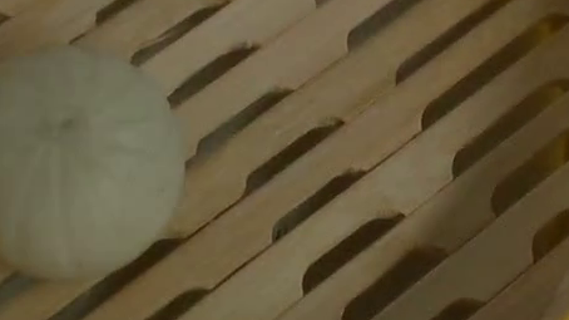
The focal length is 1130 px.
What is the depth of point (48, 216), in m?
0.24
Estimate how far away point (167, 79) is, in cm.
28.2
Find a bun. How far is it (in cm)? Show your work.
Pixel: (65, 160)
Edges: (66, 44), (66, 279)
Size in pixels = 279 - 44 = 235 px
Physical size ≈ 5.1 cm
Distance = focal length · physical size / size in pixels = 1130 · 5.1 / 235 = 24.5 cm
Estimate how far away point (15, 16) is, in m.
0.28
